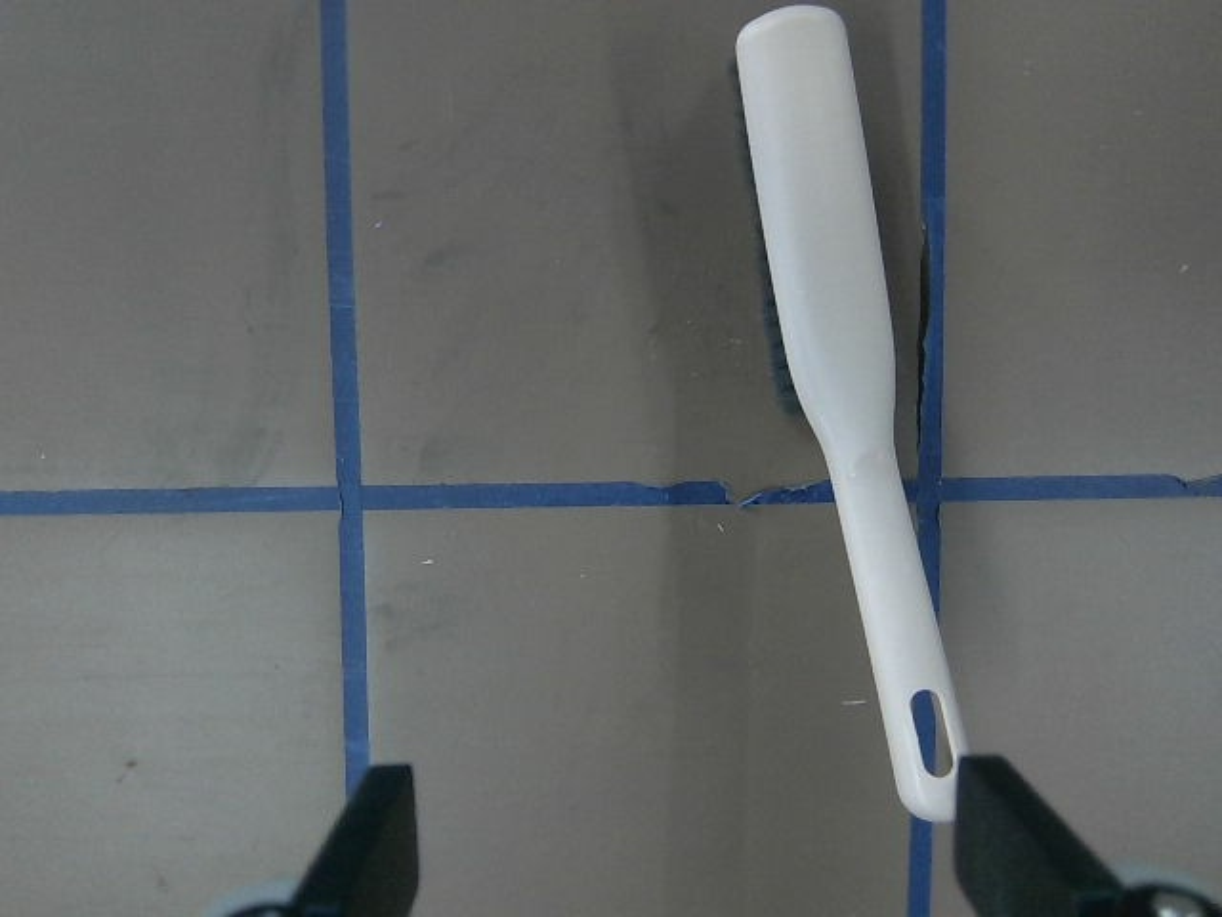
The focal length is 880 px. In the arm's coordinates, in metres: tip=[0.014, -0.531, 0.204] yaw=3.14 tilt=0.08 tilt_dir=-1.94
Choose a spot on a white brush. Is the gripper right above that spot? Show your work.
White brush: pixel (795, 67)
Where the gripper would land: (631, 592)
Offset right in the picture ≈ 0.056 m
Offset up in the picture ≈ 0.188 m
Picture right, in the arm's axes = (cos(yaw), sin(yaw)) = (cos(3.14), sin(3.14)) = (-1.000, 0.002)
Picture up, in the arm's axes = (-sin(yaw), cos(yaw)) = (-0.002, -1.000)
Move = offset right × picture right + offset up × picture up = 0.056 × (-1.000, 0.002) + 0.188 × (-0.002, -1.000) = (-0.056, -0.188) m
Goal = tip + move = (0.014, -0.531) + (-0.056, -0.188) = (-0.042, -0.719) m
Length of the move = √((-0.056)² + (-0.188)²) = 0.196 m
Lined up (within 0.02 m)? 0.196 ≥ 0.02, so no
